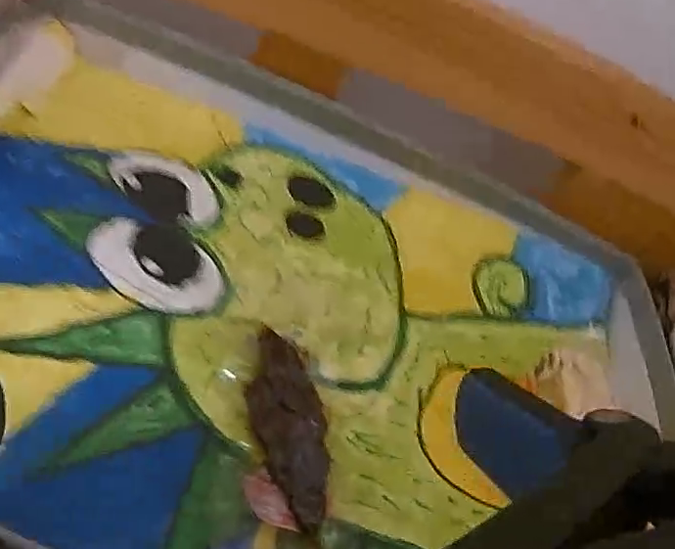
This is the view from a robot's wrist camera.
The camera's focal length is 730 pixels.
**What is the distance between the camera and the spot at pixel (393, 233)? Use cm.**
~35.0 centimeters.

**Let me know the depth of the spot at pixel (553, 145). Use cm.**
~37.1 centimeters.

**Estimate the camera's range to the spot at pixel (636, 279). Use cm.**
~37.6 centimeters.

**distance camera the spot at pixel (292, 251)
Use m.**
~0.315 meters.

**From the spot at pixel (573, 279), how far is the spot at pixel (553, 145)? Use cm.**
~7.2 centimeters.

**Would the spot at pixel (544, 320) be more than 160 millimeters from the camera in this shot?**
Yes.

